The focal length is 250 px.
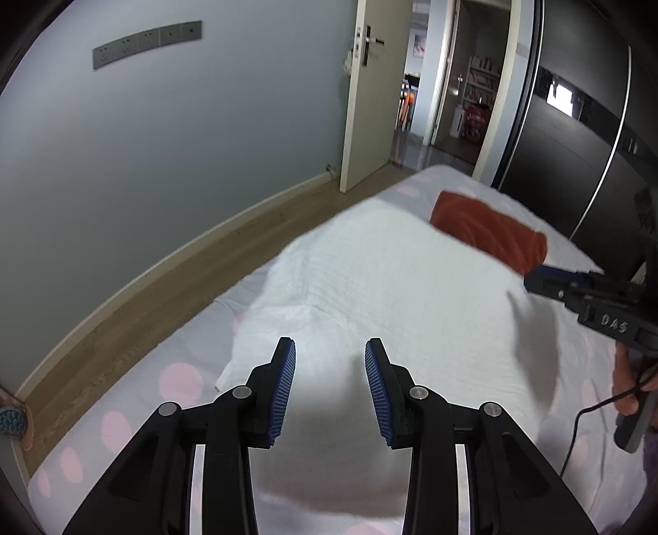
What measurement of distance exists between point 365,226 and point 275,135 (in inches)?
41.89

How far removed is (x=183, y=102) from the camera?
62.1 centimetres

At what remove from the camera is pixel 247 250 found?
3.854 feet

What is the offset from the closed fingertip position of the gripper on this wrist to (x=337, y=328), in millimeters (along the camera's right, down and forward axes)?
(6, -2, 41)

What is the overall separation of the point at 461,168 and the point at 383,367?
2.622 m

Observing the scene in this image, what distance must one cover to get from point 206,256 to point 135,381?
933 millimetres

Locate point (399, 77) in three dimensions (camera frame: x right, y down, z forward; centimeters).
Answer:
(46.6, -134.1, 123.8)

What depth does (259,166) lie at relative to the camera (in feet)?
3.598

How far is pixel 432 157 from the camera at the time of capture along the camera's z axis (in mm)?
2150

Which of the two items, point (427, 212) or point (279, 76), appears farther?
point (279, 76)

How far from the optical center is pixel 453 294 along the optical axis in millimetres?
189

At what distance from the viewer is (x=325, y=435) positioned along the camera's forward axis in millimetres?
126

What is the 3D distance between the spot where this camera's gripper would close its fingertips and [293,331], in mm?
47

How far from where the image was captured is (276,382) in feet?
0.281

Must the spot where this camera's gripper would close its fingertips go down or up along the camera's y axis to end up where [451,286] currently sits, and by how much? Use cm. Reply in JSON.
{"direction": "up", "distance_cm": 3.0}

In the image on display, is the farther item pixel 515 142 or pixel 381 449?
pixel 515 142

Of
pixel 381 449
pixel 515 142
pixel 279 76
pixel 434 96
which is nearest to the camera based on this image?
pixel 381 449

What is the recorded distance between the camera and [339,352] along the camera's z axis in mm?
159

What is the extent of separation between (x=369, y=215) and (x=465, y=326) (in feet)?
0.445

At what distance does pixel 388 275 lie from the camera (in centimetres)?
19.7

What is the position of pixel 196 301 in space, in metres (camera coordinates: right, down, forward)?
(-0.558, 0.087, 0.977)

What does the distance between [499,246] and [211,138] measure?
3.303ft

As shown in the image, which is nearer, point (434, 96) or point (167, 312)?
point (167, 312)

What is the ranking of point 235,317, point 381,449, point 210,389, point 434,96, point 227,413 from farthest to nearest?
1. point 434,96
2. point 235,317
3. point 210,389
4. point 381,449
5. point 227,413

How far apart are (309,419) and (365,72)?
4.593 feet

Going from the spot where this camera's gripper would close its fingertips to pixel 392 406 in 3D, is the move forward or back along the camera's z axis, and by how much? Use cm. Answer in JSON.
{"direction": "back", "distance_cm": 5.7}

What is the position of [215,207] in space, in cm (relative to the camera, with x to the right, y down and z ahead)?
(-52.0, -33.7, 105.8)
